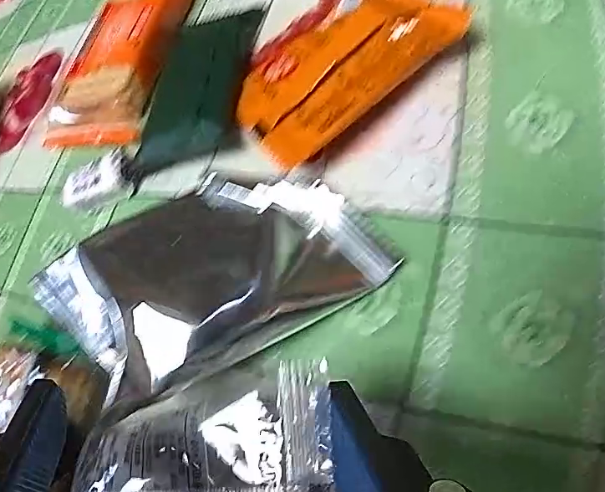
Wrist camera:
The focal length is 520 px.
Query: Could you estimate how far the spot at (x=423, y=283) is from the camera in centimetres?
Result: 15.4 cm
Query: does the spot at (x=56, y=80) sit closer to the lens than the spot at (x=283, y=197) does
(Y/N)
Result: N
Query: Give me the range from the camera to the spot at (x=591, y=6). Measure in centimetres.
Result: 16.7 cm
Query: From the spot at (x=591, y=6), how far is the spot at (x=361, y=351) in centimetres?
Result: 16.2 cm
